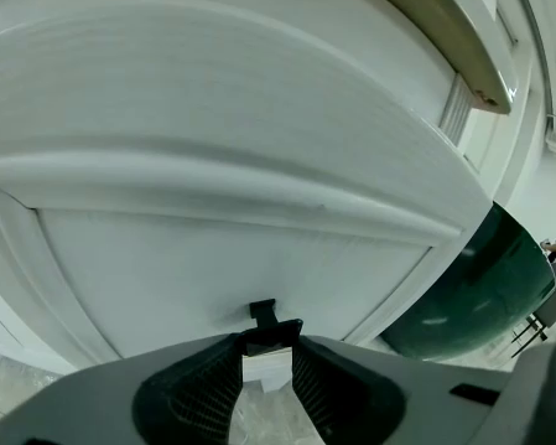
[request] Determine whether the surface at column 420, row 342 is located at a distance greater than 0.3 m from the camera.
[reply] Yes
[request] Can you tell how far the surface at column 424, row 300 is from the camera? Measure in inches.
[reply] 21.2
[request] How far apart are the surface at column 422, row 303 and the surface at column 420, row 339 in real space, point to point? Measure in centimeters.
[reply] 17.2
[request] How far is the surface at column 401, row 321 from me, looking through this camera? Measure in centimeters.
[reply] 60.7
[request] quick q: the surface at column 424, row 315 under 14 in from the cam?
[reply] No
